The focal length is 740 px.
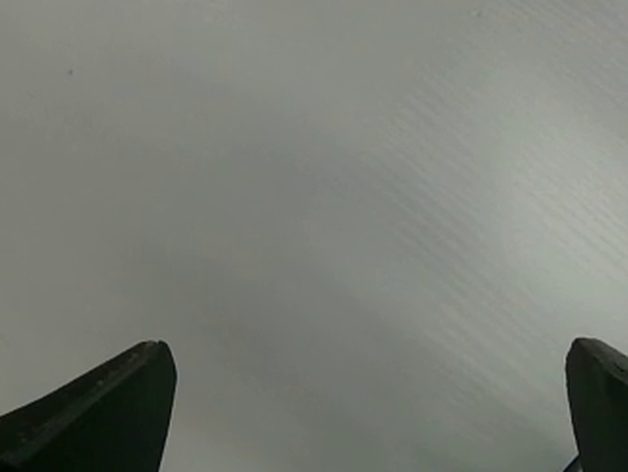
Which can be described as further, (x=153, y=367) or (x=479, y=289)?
(x=479, y=289)

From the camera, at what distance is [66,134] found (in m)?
0.353

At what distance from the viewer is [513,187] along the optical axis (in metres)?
0.327

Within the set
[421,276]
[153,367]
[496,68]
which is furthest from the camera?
[421,276]

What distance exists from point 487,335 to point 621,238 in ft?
0.246

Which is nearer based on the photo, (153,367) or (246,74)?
(153,367)

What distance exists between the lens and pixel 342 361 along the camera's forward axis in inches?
13.94

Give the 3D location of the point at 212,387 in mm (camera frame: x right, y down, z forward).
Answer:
(-50, 75, 366)

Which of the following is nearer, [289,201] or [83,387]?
[83,387]

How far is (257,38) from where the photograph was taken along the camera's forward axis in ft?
1.091

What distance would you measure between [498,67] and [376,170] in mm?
70

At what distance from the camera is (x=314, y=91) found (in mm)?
333

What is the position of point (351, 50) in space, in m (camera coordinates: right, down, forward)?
(0.017, -0.081, 0.327)

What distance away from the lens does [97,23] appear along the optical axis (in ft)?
1.121

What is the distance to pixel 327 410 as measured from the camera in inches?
14.16

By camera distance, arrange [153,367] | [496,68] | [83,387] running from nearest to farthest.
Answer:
[83,387], [153,367], [496,68]

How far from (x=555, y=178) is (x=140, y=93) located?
0.629ft

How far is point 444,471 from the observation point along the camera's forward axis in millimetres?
357

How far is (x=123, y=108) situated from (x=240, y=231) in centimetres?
7.7

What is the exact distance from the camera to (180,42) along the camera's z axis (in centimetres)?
33.8

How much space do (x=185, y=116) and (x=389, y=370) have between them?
15.3cm

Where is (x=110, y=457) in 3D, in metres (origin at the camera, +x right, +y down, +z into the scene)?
(-0.032, 0.035, 0.116)

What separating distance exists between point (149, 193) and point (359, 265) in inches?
4.09
